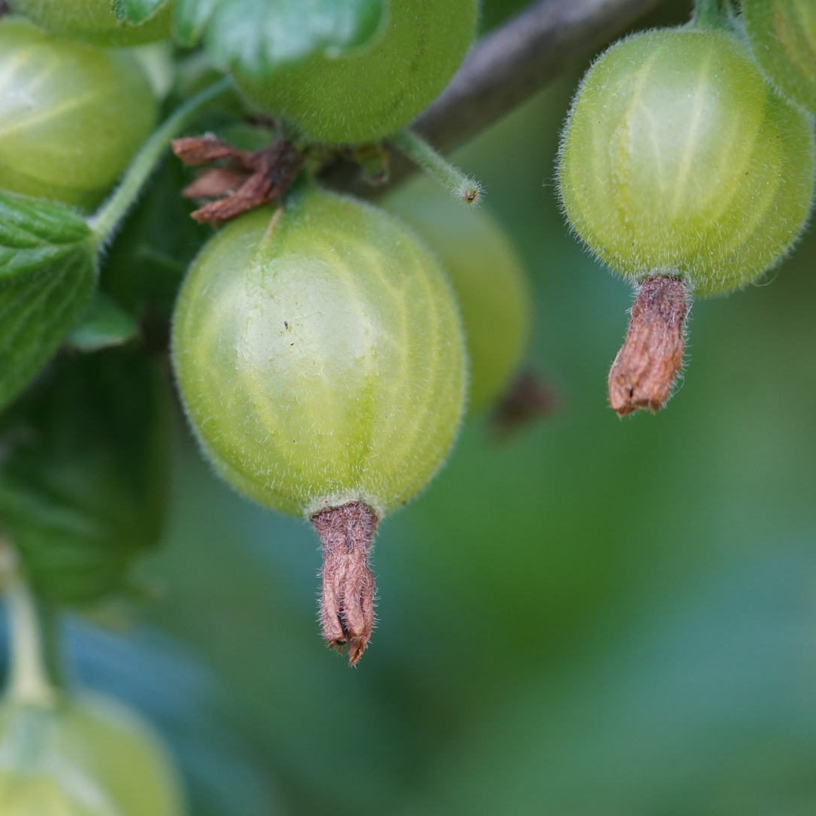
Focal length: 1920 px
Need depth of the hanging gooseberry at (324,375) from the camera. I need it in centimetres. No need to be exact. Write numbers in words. Ten centimetres.
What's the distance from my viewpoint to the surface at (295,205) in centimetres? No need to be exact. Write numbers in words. Ten centimetres.
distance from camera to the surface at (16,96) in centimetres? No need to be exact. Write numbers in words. Ten centimetres.
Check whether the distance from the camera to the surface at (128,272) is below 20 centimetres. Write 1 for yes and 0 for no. 1
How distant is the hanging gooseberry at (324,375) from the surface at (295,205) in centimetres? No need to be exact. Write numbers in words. One centimetre.
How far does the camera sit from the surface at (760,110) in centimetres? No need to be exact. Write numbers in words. Ten centimetres.
